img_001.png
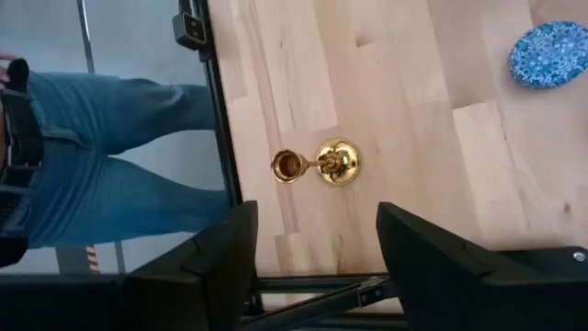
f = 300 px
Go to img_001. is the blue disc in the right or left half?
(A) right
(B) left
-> (A) right
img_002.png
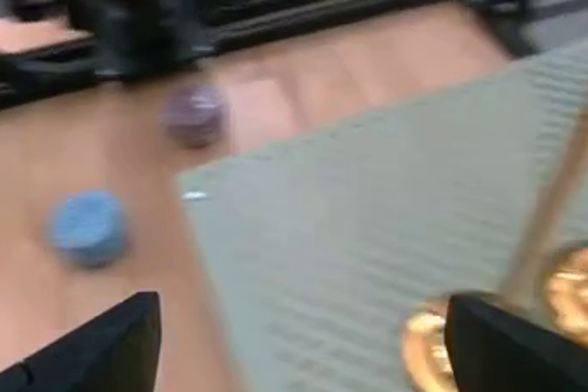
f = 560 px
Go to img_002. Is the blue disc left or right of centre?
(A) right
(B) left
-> (B) left
